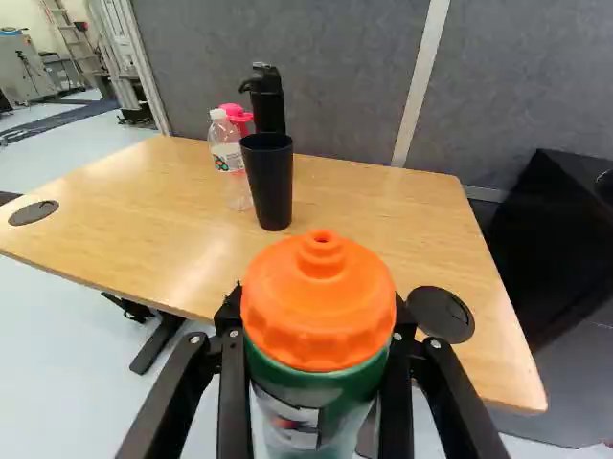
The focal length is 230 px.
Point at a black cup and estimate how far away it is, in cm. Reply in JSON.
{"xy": [261, 157], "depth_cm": 35.2}
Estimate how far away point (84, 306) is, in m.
1.047
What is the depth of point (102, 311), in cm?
103.2
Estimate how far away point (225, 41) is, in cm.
64.0
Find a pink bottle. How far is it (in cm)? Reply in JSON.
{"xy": [239, 117], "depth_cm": 53.6}
